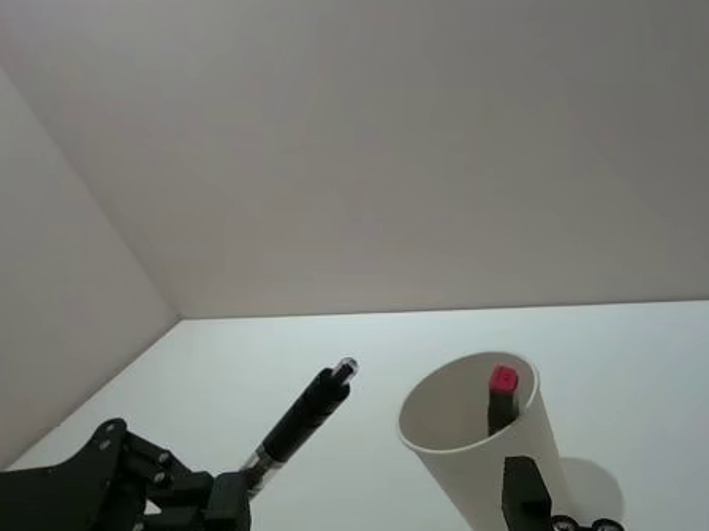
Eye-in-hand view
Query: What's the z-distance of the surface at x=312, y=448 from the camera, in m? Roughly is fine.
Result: 0.59
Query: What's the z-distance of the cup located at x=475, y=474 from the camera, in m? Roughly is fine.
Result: 0.33
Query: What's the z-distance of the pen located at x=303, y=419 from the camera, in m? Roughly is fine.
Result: 0.20
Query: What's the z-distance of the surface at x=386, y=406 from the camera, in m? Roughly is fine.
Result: 0.59
